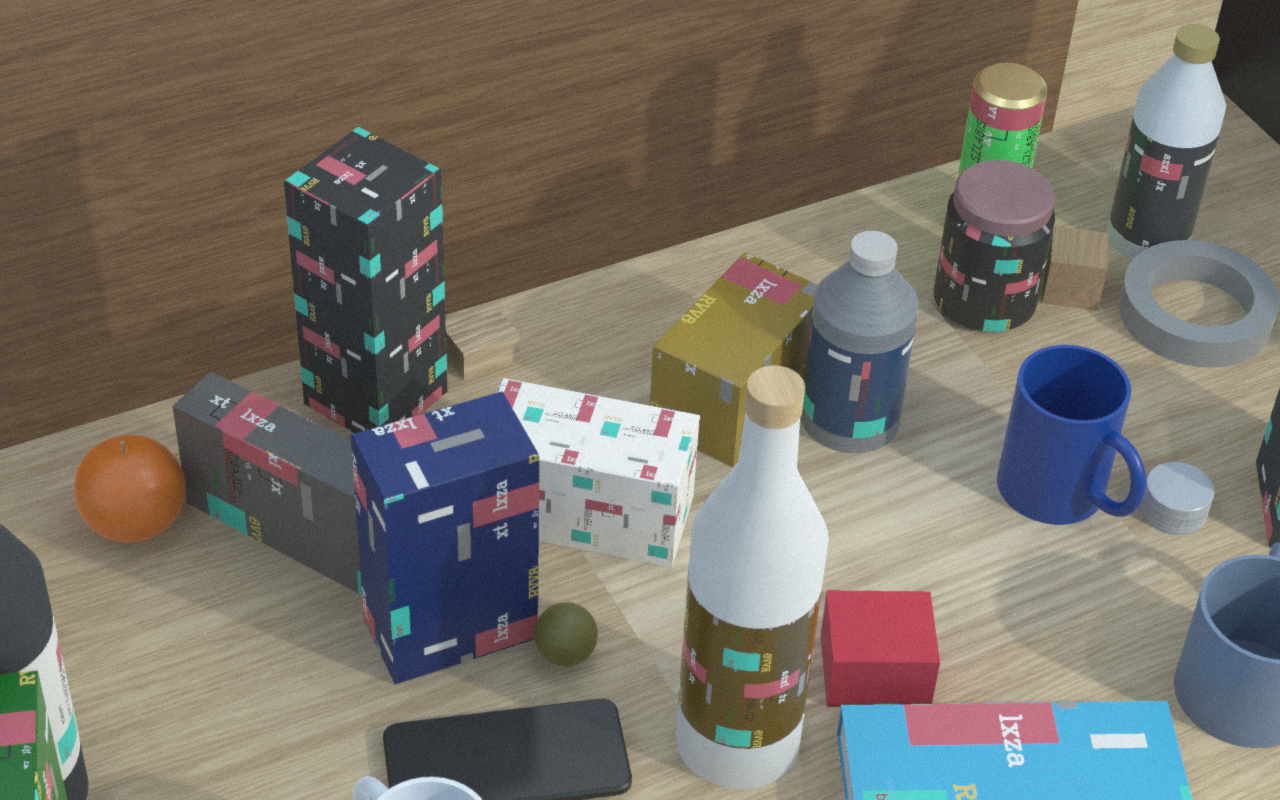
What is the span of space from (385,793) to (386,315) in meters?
0.368

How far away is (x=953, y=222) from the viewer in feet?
5.409

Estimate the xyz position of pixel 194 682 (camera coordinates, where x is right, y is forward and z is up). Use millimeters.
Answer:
(-275, 1446, -174)

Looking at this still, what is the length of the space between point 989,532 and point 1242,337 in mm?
261

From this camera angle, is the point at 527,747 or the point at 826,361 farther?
the point at 826,361

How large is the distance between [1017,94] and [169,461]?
65.2 centimetres

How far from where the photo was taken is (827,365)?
5.120ft

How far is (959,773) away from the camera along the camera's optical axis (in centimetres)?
138.2

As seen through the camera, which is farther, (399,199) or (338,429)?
(338,429)

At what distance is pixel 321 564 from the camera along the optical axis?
4.933 ft

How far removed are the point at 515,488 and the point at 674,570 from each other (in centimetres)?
18.9

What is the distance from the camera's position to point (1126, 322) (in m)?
1.705

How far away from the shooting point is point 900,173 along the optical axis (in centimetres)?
214.2

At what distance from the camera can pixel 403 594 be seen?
1.394 m

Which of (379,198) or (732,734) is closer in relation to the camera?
(732,734)

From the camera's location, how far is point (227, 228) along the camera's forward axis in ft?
5.967

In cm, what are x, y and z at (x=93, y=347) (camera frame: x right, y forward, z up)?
(-42.8, 183.6, 4.1)
